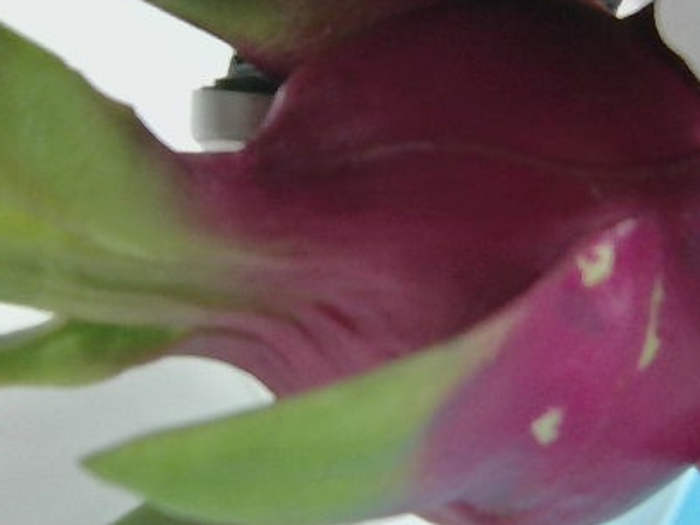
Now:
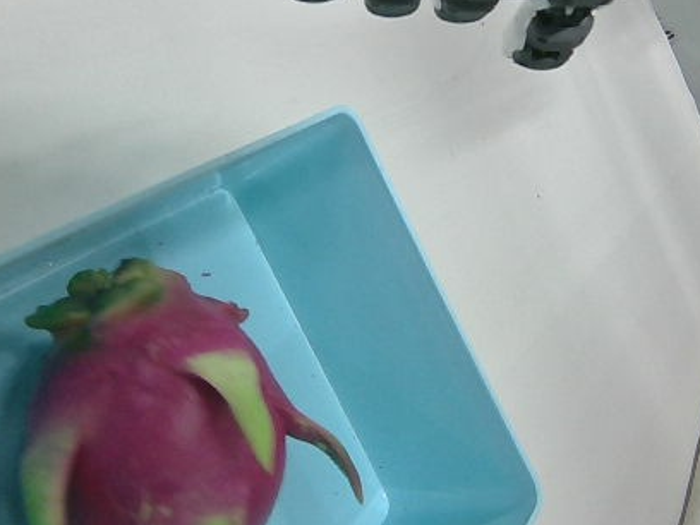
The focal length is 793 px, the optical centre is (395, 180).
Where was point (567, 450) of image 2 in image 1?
out of view
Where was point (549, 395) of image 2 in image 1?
out of view
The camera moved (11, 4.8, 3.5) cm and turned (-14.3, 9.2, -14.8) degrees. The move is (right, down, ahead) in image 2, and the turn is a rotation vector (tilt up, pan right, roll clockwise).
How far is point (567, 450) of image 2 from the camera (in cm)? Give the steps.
In image 1: out of view, so can't triangulate
Estimated depth ≈ 63.0 cm
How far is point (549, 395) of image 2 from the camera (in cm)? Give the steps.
In image 1: out of view, so can't triangulate
Estimated depth ≈ 63.6 cm
